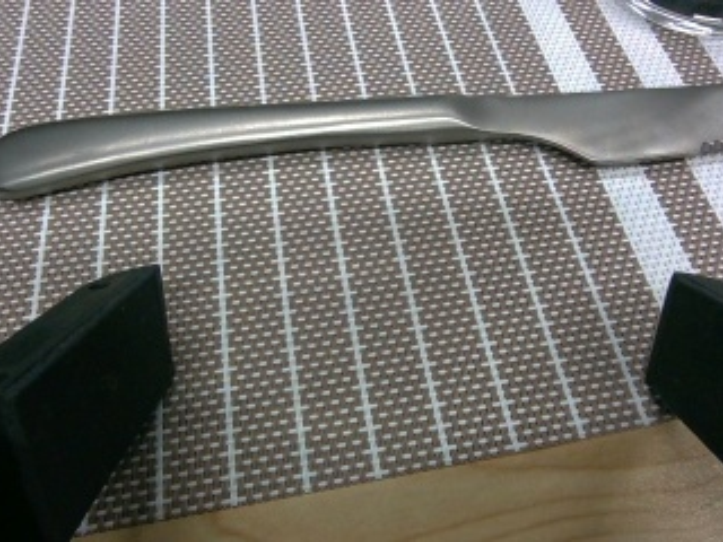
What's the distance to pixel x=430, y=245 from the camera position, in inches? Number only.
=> 4
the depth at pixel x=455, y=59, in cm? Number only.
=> 13
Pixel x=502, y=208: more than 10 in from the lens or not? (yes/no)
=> no
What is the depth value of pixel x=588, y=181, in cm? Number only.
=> 11
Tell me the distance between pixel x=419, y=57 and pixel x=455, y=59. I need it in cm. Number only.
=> 1
